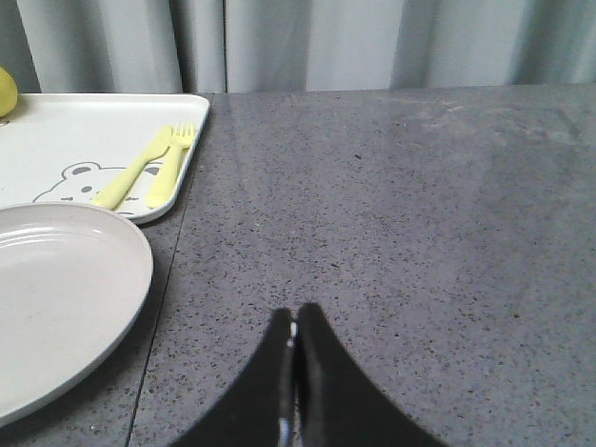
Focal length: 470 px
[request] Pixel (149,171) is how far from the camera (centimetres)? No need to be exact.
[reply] Its depth is about 46 cm.
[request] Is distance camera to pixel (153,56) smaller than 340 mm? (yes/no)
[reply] No
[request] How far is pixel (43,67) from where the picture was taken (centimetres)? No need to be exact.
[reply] The depth is 61 cm.
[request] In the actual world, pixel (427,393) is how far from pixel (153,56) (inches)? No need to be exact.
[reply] That's roughly 21 in.
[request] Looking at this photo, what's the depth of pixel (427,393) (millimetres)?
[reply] 271 mm.
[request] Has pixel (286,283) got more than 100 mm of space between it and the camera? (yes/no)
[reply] Yes
